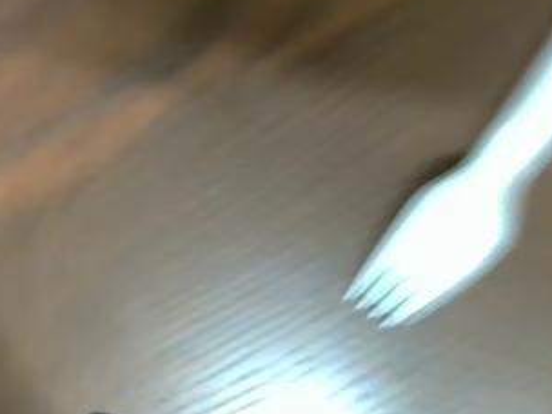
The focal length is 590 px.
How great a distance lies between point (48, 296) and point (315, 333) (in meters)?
0.09

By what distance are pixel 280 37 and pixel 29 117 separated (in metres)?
0.08

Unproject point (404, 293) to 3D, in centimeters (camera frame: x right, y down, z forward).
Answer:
(4.2, 2.8, 19.0)

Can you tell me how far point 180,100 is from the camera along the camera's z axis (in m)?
0.19

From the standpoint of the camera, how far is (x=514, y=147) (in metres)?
0.18

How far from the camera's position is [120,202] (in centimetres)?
19.1

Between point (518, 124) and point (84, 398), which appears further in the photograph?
point (84, 398)

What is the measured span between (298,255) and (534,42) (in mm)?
97

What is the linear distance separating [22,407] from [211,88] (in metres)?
0.13

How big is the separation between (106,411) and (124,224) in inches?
2.62

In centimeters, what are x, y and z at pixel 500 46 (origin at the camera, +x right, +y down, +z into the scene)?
(6.8, -4.8, 17.8)

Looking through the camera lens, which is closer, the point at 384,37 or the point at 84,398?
the point at 384,37

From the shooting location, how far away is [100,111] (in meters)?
0.19

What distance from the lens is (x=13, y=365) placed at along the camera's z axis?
7.93 inches

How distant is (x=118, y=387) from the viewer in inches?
7.89

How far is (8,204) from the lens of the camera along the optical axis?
194 mm

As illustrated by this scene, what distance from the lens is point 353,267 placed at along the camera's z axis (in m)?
0.19

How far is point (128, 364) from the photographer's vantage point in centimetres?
19.9

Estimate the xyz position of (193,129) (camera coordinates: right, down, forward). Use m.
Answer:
(-0.025, -0.024, 0.187)
